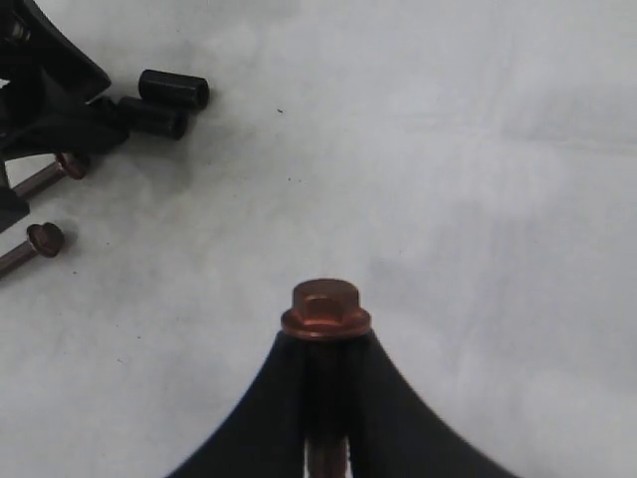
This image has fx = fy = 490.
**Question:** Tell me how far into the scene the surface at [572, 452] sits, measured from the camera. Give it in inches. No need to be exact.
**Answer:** 9 inches or so.

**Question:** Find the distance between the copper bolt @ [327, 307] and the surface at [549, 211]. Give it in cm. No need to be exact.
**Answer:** I'd say 18 centimetres.

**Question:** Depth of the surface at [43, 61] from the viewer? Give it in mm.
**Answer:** That's 208 millimetres.

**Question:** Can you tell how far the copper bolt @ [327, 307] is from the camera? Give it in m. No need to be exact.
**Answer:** It's roughly 0.10 metres from the lens.

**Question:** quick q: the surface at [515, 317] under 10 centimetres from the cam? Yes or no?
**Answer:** No

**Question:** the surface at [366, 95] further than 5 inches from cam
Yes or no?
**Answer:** Yes

